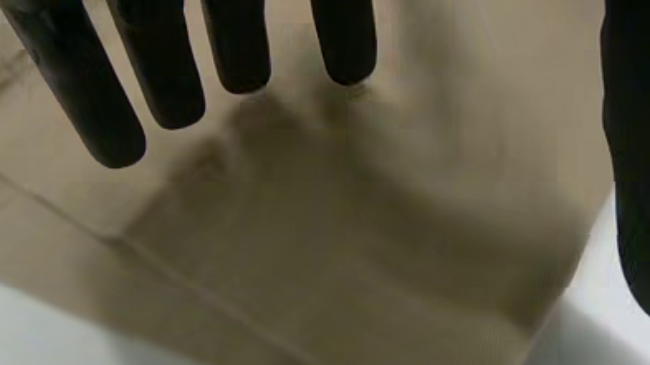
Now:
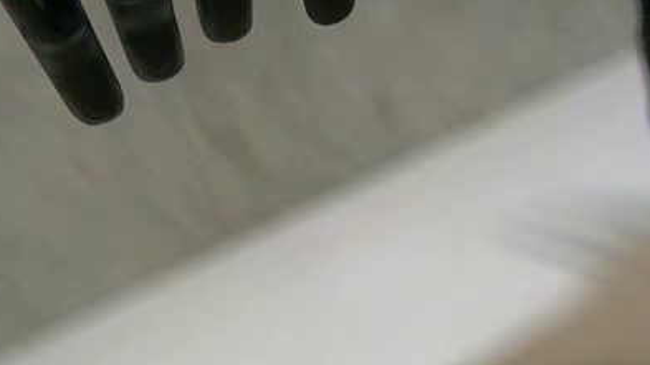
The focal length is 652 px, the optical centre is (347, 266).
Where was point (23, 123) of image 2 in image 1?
out of view
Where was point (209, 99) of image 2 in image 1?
out of view
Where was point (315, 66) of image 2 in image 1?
out of view
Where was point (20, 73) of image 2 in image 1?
out of view
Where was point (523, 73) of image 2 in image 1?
out of view
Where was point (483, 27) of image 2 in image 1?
out of view
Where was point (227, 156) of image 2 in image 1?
out of view
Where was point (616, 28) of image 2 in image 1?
out of view
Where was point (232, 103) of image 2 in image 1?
out of view
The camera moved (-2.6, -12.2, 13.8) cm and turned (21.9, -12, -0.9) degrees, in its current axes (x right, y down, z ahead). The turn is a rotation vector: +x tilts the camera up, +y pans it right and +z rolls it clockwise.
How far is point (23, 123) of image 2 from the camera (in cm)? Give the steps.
Match in image 1: out of view, so can't triangulate
Depth ~ 60.5 cm
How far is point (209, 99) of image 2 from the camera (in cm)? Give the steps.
Match in image 1: out of view, so can't triangulate
Depth ~ 67.0 cm
